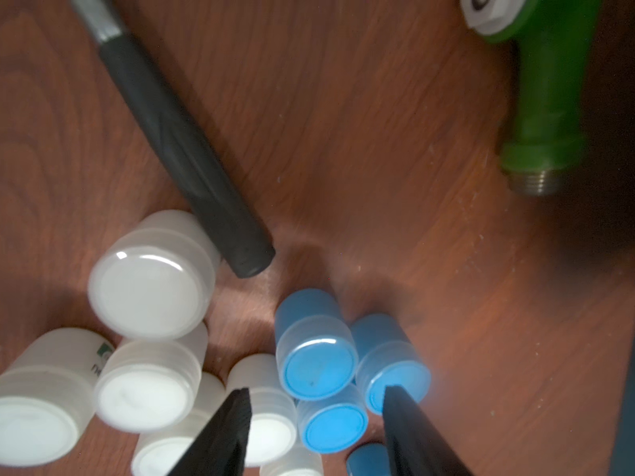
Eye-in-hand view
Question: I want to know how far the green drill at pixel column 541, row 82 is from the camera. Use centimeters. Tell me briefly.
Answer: Measured from the camera, the green drill at pixel column 541, row 82 is 9.8 cm away.

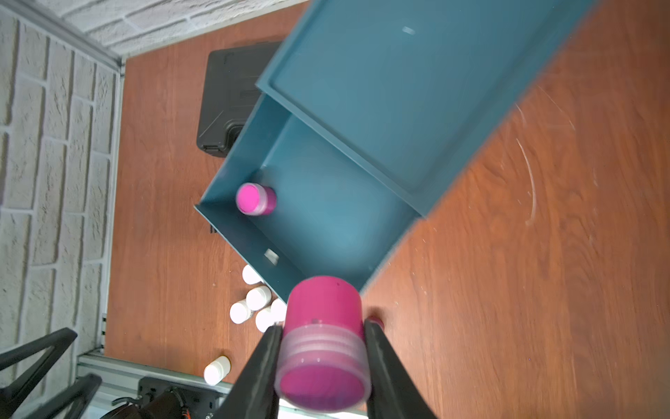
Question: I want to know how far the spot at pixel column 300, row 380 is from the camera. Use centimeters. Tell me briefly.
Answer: Measured from the camera, the spot at pixel column 300, row 380 is 6.6 cm away.

